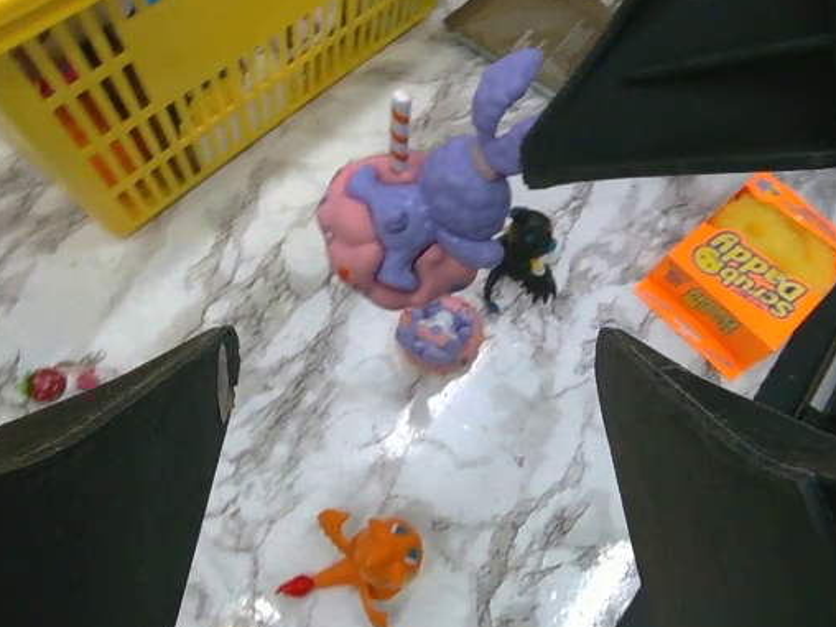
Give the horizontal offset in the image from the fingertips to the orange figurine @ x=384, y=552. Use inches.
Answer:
left by 1 inch
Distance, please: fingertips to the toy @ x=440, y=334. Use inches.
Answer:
about 11 inches
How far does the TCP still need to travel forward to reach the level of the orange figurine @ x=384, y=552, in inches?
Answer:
about 1 inch
